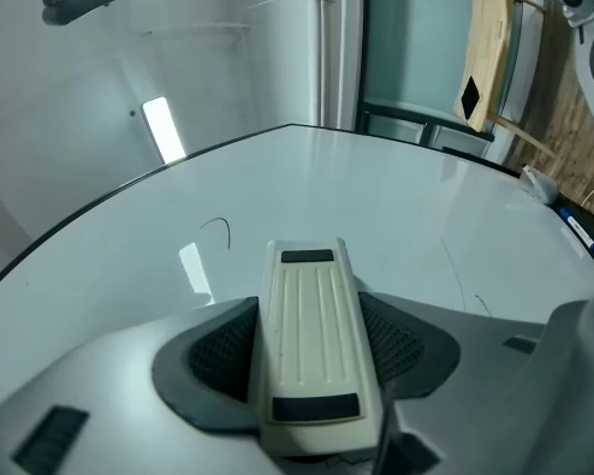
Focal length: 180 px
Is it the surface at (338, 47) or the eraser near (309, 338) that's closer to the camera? For the surface at (338, 47) versus the eraser near (309, 338), closer to the camera is the eraser near (309, 338).
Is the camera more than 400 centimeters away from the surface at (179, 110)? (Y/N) N
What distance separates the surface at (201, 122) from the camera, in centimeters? In this image, the depth of the surface at (201, 122) is roughly 174.9 centimeters.
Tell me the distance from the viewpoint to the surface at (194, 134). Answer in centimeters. The surface at (194, 134) sits 176.1 centimeters from the camera.
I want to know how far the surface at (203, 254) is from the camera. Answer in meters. The surface at (203, 254) has a depth from the camera of 0.146 meters.
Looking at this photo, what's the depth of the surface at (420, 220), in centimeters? The surface at (420, 220) lies at roughly 18.5 centimeters from the camera.
